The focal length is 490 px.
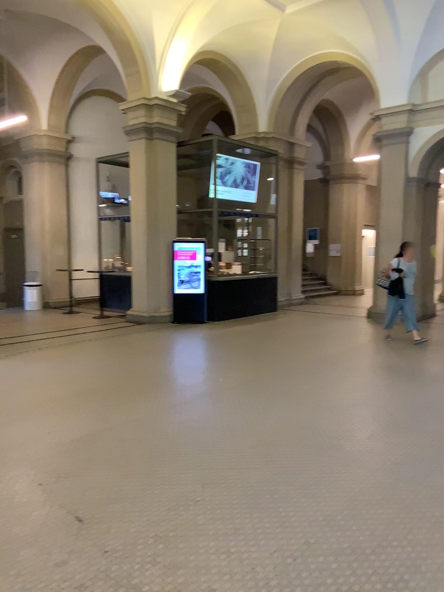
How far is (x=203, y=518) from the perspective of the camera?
2936 mm

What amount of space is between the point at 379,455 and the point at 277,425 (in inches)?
37.4

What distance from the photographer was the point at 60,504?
307 cm

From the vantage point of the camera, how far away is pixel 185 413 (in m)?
4.69

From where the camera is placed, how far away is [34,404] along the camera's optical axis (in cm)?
489

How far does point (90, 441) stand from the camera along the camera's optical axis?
4.03m

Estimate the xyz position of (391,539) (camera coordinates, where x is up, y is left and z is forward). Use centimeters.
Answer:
(-138, -94, 272)

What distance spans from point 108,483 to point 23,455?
857mm

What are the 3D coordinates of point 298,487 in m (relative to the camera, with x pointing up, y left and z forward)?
(-1.33, -0.52, 3.30)

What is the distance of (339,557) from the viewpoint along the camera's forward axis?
8.44 ft

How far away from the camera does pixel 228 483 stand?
3.36 metres

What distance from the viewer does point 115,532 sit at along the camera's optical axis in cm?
279

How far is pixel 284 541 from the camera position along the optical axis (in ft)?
8.91

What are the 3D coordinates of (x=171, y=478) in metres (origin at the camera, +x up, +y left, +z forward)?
(-1.32, 0.35, 3.42)
